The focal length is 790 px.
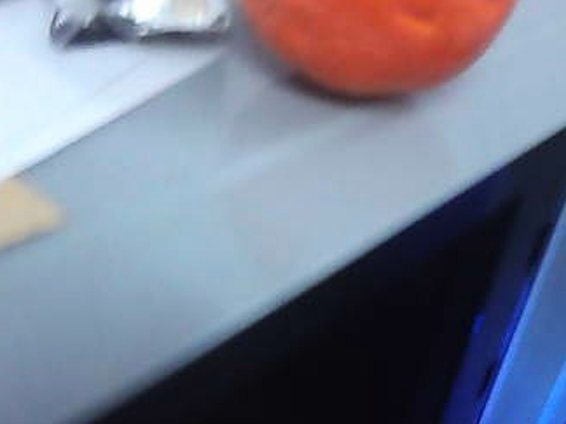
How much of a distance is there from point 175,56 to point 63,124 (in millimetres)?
44

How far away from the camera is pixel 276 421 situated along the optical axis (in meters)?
0.386

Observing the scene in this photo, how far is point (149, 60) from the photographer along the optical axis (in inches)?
8.79

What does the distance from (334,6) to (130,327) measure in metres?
0.085

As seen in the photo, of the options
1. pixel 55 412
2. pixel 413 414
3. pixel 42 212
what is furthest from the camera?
pixel 413 414

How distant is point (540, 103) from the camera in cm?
23.7

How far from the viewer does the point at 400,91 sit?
20.3 cm

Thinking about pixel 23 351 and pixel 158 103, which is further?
pixel 158 103

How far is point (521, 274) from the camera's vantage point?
30.6cm

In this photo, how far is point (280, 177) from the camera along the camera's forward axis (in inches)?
7.56

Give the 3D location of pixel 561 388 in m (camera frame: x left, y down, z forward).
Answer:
(-0.123, 0.078, 0.336)

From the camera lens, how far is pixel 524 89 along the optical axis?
24.3 centimetres

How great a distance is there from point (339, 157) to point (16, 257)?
0.080 meters

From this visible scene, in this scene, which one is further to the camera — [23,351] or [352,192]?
[352,192]

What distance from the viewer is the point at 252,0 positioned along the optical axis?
20.0cm

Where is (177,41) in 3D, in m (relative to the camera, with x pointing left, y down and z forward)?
(0.029, -0.048, 0.233)

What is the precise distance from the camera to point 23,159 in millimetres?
183

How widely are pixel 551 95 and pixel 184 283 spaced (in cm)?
14.1

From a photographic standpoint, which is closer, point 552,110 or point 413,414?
point 552,110

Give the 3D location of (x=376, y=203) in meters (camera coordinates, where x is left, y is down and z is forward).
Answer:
(-0.022, -0.002, 0.189)

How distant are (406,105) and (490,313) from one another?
0.120m

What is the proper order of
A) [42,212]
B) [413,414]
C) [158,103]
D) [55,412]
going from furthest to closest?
[413,414]
[158,103]
[42,212]
[55,412]
